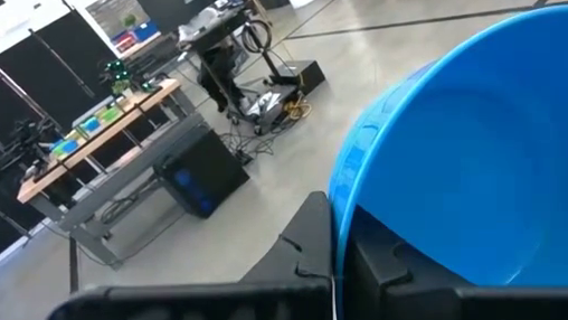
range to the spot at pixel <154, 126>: 280.6 cm.
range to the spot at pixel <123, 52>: 410.3 cm.
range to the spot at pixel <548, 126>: 13.0 cm.
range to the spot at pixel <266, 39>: 312.0 cm.
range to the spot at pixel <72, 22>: 373.8 cm.
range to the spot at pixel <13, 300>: 315.4 cm.
